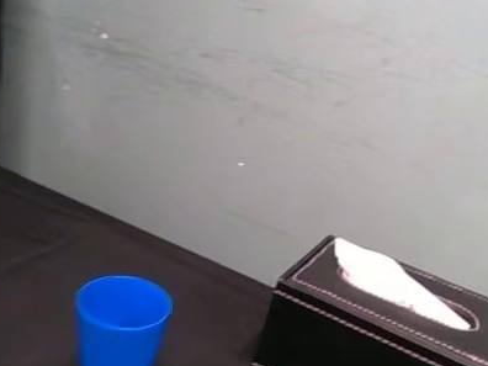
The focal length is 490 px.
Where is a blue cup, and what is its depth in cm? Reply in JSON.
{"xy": [123, 312], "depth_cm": 36.3}
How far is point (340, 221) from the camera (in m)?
0.752
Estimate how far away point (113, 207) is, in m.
0.974
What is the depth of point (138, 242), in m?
0.580
